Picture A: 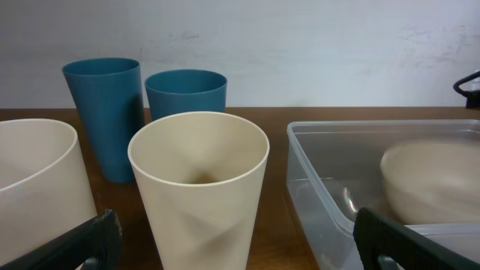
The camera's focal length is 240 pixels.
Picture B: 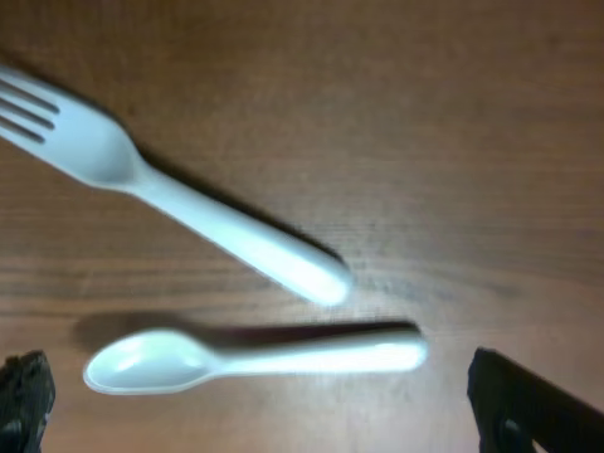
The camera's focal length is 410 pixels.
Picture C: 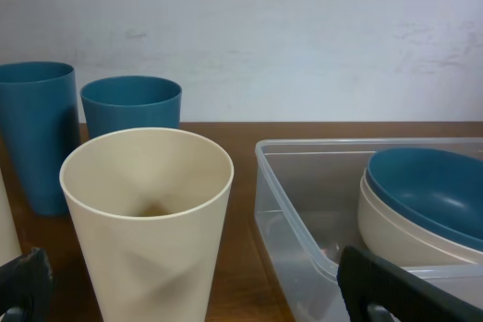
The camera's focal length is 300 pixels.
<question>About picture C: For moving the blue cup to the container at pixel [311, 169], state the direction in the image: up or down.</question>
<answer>down</answer>
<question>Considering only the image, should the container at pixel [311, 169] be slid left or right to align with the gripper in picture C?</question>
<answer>left</answer>
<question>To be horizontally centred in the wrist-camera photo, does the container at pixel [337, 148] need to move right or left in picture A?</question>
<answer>left</answer>
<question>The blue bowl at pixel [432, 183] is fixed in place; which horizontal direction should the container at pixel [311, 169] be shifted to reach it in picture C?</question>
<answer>right</answer>
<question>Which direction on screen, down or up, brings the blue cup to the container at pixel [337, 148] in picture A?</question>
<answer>down</answer>
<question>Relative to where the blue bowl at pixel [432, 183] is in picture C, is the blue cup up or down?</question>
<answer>up</answer>
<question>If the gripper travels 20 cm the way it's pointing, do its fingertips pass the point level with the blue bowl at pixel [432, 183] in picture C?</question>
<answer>no</answer>
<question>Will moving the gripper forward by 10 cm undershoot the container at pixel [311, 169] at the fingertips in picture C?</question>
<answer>yes</answer>
